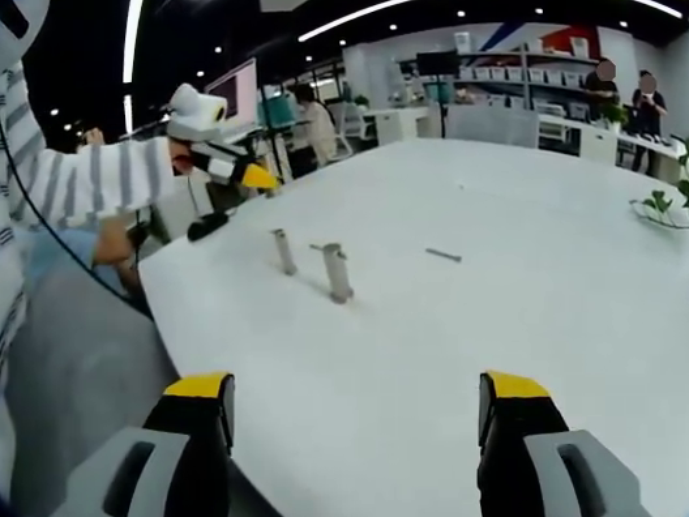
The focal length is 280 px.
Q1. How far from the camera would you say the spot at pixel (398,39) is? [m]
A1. 4.278 m

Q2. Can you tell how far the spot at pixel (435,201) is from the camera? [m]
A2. 0.494 m

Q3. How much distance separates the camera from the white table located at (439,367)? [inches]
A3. 8.2 in

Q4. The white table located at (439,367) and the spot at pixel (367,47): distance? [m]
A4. 6.295 m

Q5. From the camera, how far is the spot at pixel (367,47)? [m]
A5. 4.570 m

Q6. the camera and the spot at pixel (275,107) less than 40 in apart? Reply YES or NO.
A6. NO

